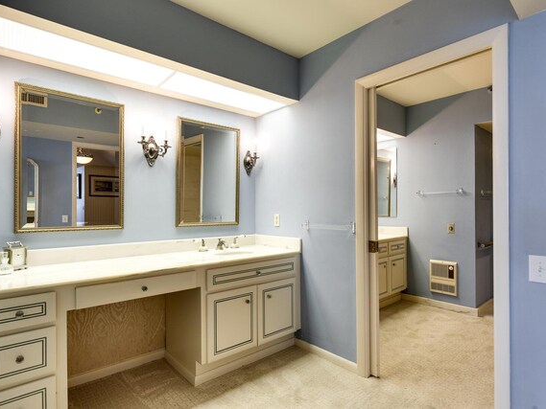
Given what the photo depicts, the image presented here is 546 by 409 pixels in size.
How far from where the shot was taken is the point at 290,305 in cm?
271

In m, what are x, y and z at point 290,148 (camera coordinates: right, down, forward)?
(0.17, -0.53, 2.91)

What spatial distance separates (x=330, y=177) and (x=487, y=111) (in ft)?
7.90

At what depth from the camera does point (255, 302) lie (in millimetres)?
2457

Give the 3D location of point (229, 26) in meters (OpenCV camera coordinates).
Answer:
(-0.33, -1.37, 2.33)

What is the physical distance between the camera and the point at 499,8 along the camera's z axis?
1.60 metres

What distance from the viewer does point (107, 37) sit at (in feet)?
5.98

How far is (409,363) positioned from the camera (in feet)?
8.08

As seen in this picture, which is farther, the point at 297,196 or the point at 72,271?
the point at 297,196

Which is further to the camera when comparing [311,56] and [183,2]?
[311,56]

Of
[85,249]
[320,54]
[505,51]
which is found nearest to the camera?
[505,51]

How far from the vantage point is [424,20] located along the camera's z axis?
6.31 ft

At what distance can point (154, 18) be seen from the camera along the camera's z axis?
1991mm

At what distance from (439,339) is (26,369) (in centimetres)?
320

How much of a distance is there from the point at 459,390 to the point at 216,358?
172 centimetres

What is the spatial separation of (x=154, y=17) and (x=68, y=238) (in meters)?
1.62

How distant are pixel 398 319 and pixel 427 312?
480 millimetres

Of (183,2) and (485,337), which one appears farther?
(485,337)

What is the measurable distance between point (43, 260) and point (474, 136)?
438 centimetres

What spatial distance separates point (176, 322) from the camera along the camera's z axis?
2462 millimetres

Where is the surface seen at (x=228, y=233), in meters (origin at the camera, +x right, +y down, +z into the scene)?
(-0.44, 0.29, 3.07)

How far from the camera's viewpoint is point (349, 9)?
2.09 metres

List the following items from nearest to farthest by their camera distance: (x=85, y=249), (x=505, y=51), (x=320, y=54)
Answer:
(x=505, y=51) < (x=85, y=249) < (x=320, y=54)
